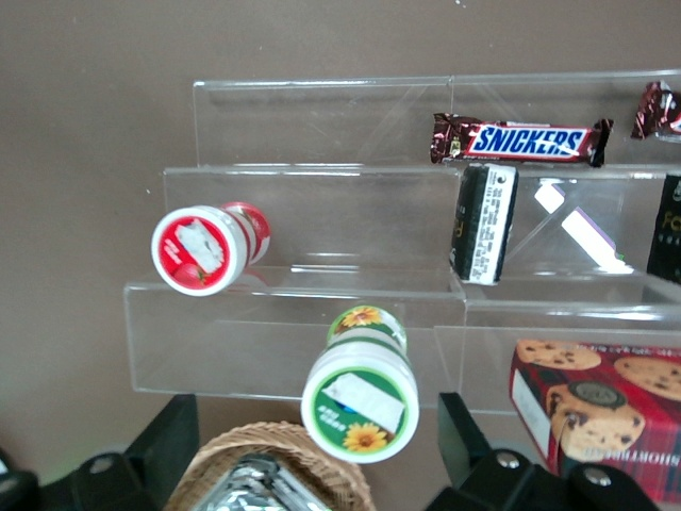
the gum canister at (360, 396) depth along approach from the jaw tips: 3.1cm
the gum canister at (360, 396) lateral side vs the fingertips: right
